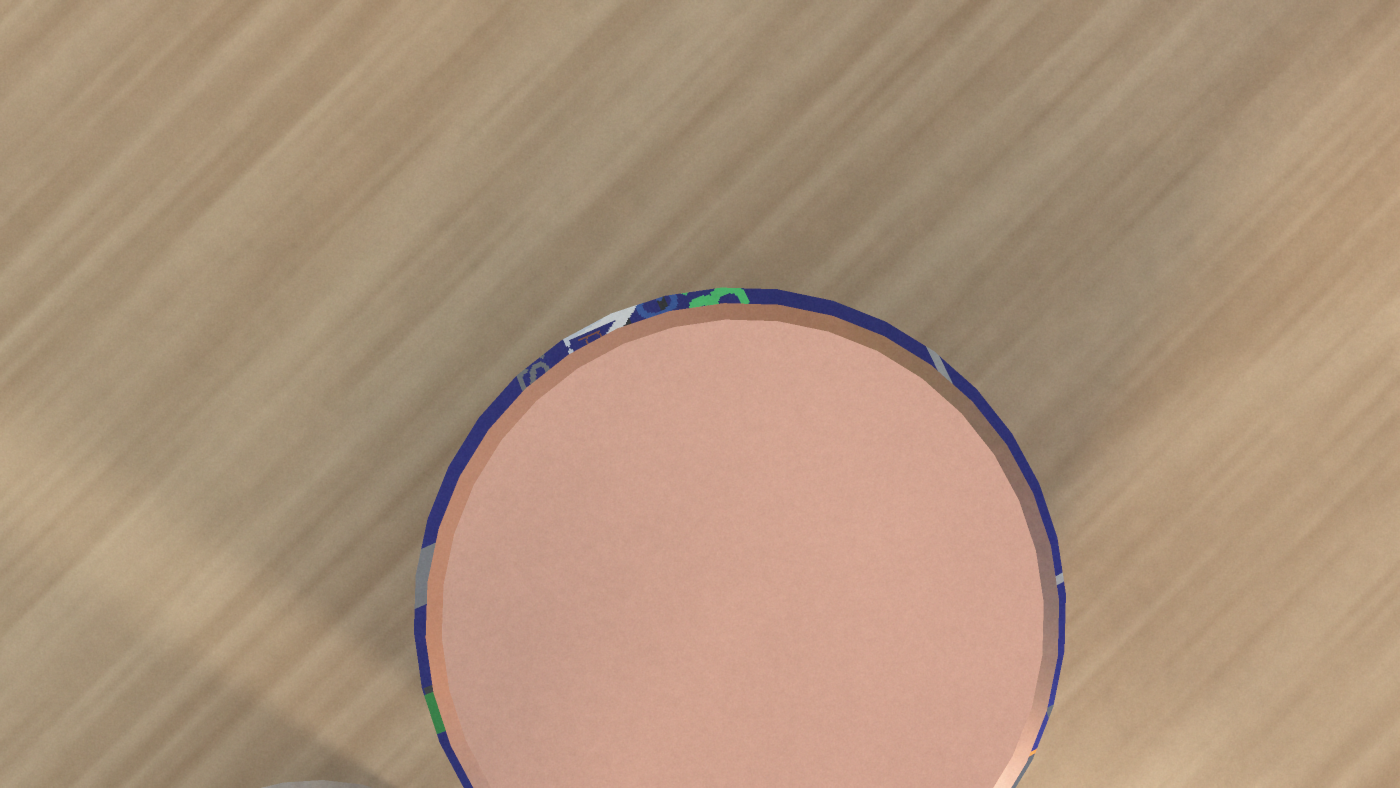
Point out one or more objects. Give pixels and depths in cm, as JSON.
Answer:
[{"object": "jar", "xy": [739, 563], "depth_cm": 32.0}]

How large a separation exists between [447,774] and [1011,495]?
0.456 ft

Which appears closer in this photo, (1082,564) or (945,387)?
(945,387)

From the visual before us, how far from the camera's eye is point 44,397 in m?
0.431

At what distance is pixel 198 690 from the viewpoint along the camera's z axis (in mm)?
430

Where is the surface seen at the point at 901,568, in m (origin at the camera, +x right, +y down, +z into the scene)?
(0.023, 0.020, 0.320)

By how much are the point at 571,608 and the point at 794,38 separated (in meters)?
0.141

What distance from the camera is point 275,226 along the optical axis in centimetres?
43.2

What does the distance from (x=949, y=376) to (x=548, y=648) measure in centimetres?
6.0

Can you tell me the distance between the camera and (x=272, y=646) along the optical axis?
430 mm

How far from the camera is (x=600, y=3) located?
1.423 ft

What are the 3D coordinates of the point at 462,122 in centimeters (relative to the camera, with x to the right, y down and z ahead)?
(-3.6, -4.1, 43.3)

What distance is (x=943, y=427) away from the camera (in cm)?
32.1

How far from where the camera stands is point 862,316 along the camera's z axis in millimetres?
341

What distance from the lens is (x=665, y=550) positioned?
0.320m

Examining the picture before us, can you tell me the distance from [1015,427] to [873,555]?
115mm

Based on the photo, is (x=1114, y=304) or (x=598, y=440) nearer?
(x=598, y=440)
